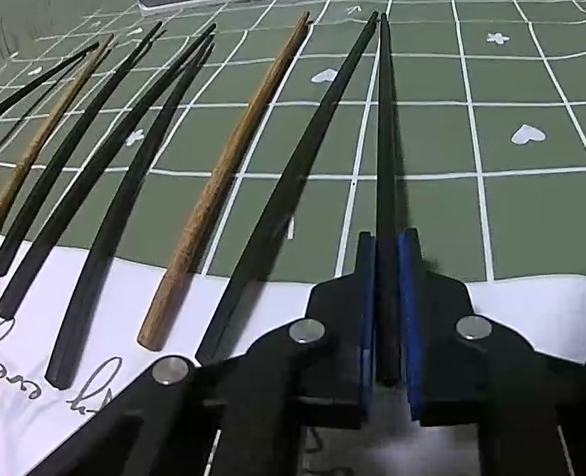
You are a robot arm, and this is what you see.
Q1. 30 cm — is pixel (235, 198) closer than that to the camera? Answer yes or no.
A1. Yes

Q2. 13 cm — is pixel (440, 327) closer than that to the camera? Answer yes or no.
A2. Yes

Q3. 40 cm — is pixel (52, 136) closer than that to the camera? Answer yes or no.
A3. Yes

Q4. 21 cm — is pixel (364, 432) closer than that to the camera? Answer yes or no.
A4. Yes

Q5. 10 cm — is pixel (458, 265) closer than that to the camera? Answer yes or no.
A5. No

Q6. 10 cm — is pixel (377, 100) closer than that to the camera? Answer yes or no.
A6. No

